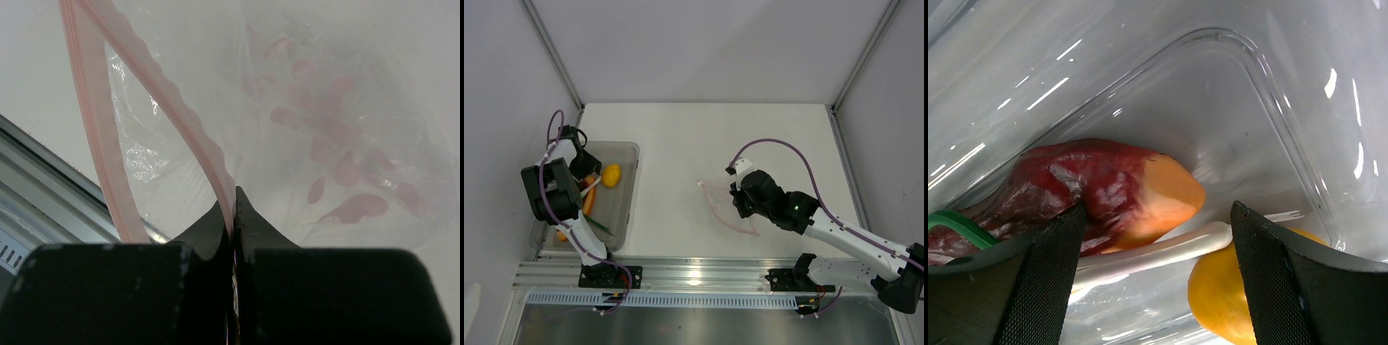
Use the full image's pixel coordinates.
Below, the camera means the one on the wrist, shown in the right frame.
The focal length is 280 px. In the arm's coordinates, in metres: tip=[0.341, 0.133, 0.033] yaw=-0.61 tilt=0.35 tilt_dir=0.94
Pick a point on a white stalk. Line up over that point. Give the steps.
White stalk: pixel (1158, 247)
Going straight down, the gripper lands at: (1155, 204)
Error right in the picture ≈ 0.002 m
Error up in the picture ≈ -0.020 m
Picture right, in the arm's axes = (cos(yaw), sin(yaw)) = (cos(-0.61), sin(-0.61)) = (0.820, -0.573)
Picture up, in the arm's axes = (-sin(yaw), cos(yaw)) = (0.573, 0.820)
Move = error right · picture right + error up · picture up = 0.002 · (0.820, -0.573) + (-0.020) · (0.573, 0.820) = (-0.010, -0.018) m
New position = tip + move = (0.341, 0.133) + (-0.010, -0.018) = (0.331, 0.115) m
Length of the move = √((-0.010)² + (-0.018)²) = 0.021 m
Lined up to begin with (within 0.02 m)? 0.021 ≥ 0.02, so no
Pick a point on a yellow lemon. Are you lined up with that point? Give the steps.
Yellow lemon: pixel (1223, 295)
Going straight down, the gripper lands at: (1155, 204)
Error right in the picture ≈ 0.036 m
Error up in the picture ≈ -0.041 m
Picture right, in the arm's axes = (cos(yaw), sin(yaw)) = (cos(-0.61), sin(-0.61)) = (0.820, -0.573)
Picture up, in the arm's axes = (-sin(yaw), cos(yaw)) = (0.573, 0.820)
Move = error right · picture right + error up · picture up = 0.036 · (0.820, -0.573) + (-0.041) · (0.573, 0.820) = (0.006, -0.054) m
New position = tip + move = (0.341, 0.133) + (0.006, -0.054) = (0.347, 0.079) m
Length of the move = √(0.006² + (-0.054)²) = 0.054 m
Lined up (within 0.02 m)? 0.054 ≥ 0.02, so no
